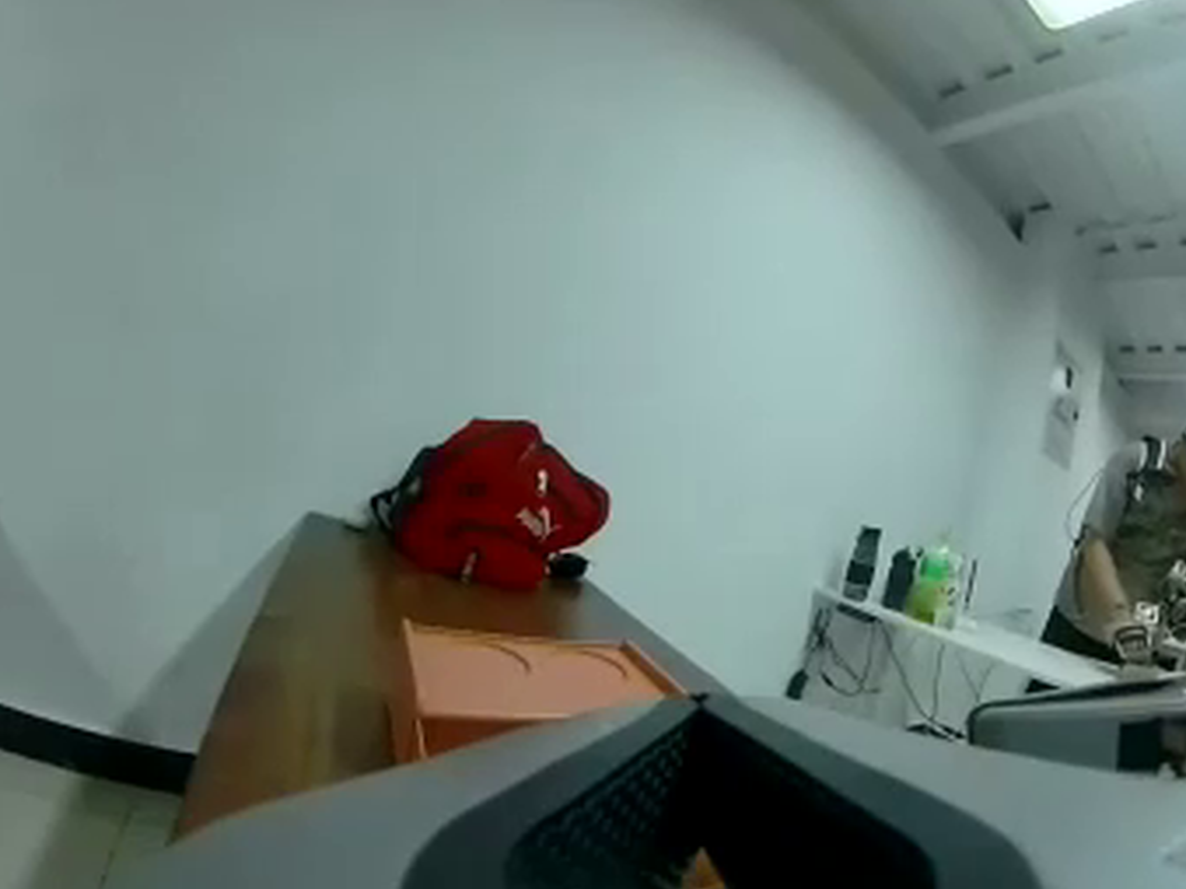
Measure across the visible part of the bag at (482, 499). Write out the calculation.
Real span ≈ 30.8 cm
Opposite edges: (435, 449), (548, 569)
Apparent span = √((548 - 435)² + (569 - 449)²) = 165 px
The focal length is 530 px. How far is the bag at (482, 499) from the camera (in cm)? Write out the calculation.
Distance from the camera = focal length × real span / apparent span = 530 × 30.8 / 165 = 98.9 cm
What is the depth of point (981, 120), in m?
1.760
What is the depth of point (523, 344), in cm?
116.0
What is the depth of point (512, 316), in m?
1.140
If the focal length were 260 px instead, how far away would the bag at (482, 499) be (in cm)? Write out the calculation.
Distance from the camera = focal length × real span / apparent span = 260 × 30.8 / 165 = 48.5 cm
